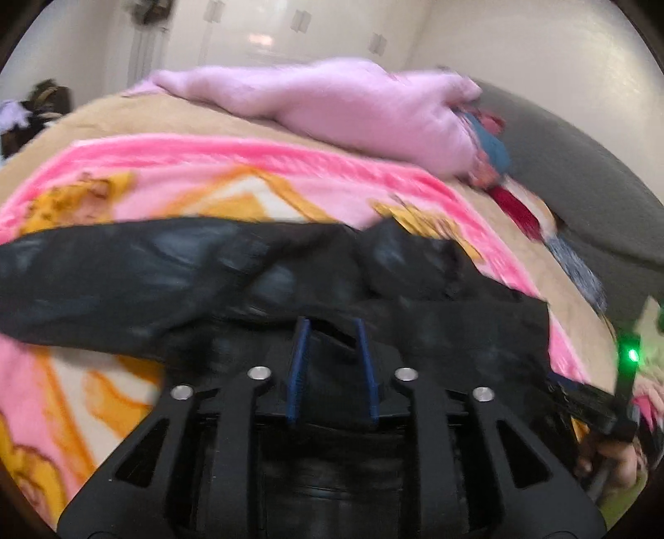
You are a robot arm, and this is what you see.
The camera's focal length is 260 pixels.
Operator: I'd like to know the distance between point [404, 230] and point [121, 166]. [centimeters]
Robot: ~49.9 cm
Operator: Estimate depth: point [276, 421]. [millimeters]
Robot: ~64 mm
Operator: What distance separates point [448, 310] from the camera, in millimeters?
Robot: ~249 mm
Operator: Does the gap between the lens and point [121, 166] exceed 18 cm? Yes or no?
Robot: yes
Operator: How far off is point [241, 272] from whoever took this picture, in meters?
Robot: ~0.222 m
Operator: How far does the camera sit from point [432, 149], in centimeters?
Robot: ~69.1 cm
